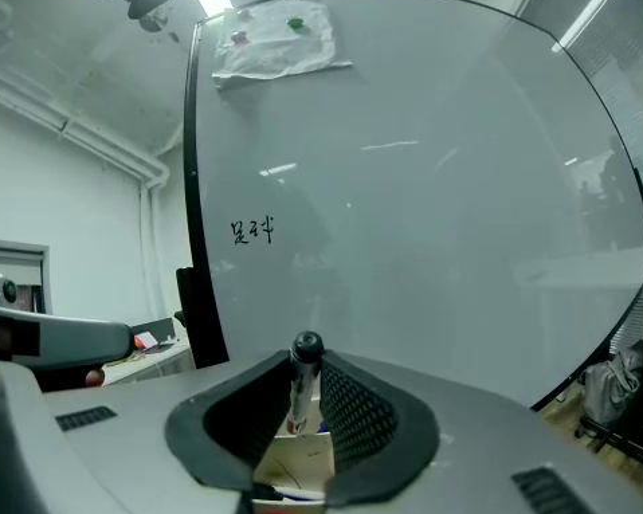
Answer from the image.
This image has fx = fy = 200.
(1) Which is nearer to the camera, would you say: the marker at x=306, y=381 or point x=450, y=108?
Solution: marker at x=306, y=381
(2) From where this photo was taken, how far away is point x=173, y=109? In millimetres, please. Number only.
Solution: 1859
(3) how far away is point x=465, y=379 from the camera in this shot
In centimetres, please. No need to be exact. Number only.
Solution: 19
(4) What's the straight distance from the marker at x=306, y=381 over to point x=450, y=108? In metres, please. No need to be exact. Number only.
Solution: 0.35
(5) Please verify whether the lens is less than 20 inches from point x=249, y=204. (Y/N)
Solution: Y
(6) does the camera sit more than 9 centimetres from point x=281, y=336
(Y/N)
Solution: Y
